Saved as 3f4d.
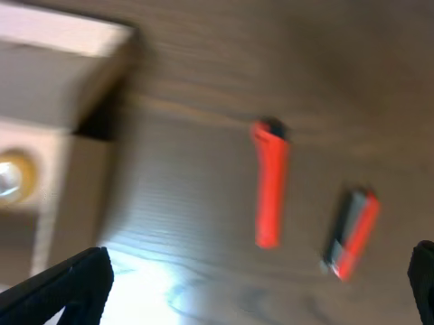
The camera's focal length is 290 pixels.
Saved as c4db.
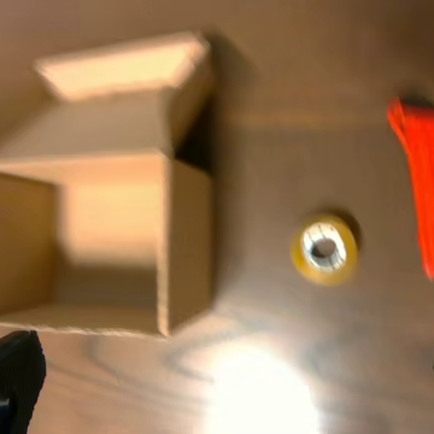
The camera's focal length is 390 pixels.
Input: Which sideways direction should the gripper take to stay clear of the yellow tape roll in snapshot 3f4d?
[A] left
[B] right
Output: B
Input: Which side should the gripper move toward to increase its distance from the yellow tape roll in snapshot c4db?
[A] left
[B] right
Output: A
